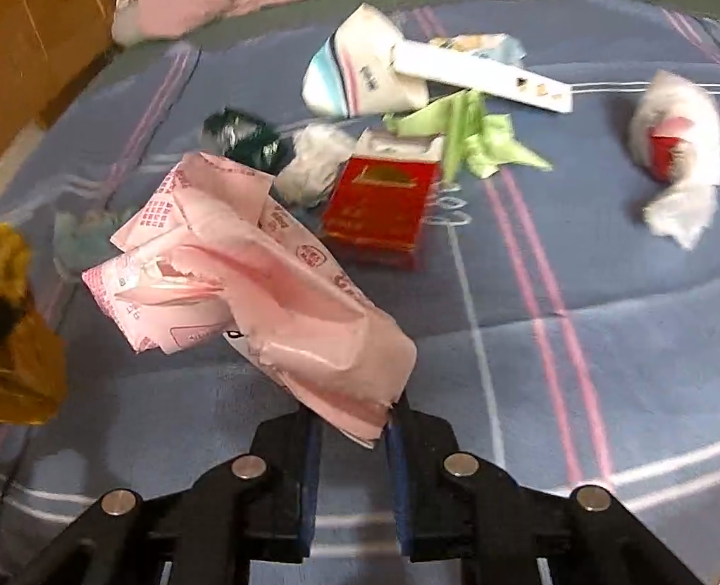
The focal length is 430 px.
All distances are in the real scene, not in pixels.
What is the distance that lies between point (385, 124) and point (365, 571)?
0.994ft

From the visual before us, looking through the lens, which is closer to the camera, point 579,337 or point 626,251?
point 579,337

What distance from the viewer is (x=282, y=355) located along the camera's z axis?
90mm

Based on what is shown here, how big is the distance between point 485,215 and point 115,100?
0.560 meters

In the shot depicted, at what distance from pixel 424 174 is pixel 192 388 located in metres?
0.174

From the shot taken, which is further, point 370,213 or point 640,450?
point 370,213

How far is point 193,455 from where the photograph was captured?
0.192m

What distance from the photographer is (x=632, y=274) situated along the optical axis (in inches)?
7.84

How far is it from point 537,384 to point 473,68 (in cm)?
21.0

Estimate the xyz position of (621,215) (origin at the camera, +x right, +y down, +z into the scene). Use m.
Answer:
(0.158, -0.045, 0.224)

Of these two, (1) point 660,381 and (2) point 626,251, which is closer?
(1) point 660,381

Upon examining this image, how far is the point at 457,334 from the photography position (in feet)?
0.671

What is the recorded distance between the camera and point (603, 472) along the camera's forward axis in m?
0.150

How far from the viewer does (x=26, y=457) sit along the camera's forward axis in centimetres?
20.5

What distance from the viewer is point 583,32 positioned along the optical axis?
1.238 ft

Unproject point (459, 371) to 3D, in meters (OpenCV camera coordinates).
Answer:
(0.046, 0.036, 0.193)

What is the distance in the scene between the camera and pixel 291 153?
29.9 centimetres

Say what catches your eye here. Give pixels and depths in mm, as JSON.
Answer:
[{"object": "pink wrapper", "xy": [263, 281], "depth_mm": 93}, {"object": "blue blanket", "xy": [678, 324], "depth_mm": 176}, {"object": "red carton", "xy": [382, 210], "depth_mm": 233}]
